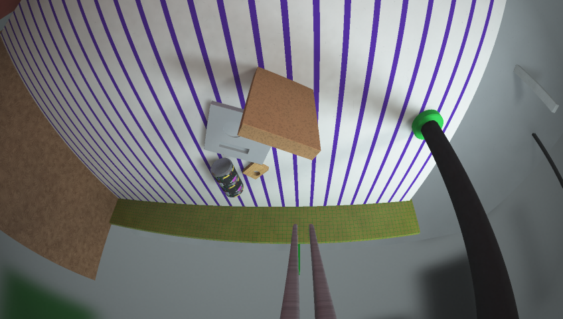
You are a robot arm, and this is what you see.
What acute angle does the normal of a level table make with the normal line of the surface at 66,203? 90 degrees
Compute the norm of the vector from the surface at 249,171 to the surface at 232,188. 7 cm
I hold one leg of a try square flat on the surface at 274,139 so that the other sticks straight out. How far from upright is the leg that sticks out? 1 degree
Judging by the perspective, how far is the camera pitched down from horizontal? 39 degrees
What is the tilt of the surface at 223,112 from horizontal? 0 degrees
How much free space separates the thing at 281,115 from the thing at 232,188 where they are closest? 26 cm
